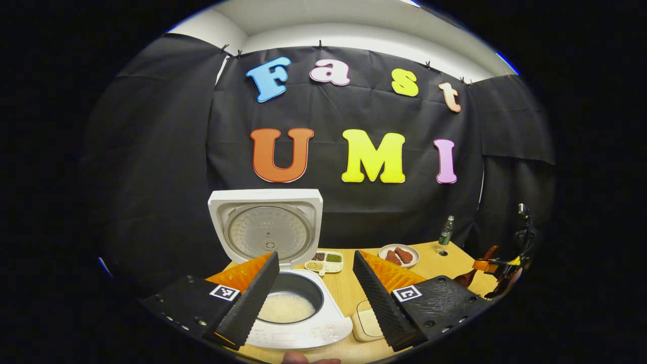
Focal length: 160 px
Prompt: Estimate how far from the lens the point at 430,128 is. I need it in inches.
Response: 27.3 inches

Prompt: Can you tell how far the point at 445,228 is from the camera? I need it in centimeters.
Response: 54.9 centimeters

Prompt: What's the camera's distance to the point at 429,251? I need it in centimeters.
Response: 60.6 centimeters

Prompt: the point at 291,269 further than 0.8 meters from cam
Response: no

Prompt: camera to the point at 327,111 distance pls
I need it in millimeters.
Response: 715 millimeters

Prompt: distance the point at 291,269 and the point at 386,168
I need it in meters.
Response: 0.652 meters

